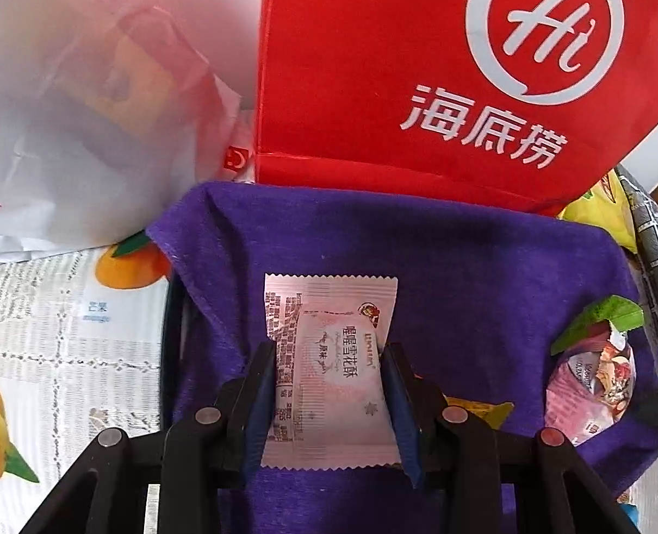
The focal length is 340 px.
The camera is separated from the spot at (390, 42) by 104mm.
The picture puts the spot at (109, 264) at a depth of 160mm.
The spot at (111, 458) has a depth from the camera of 54mm.
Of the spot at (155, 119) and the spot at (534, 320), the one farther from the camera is the spot at (534, 320).
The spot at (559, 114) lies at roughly 126mm from the camera.
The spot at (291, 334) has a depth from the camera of 113mm.
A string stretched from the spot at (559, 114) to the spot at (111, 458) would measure 217mm.
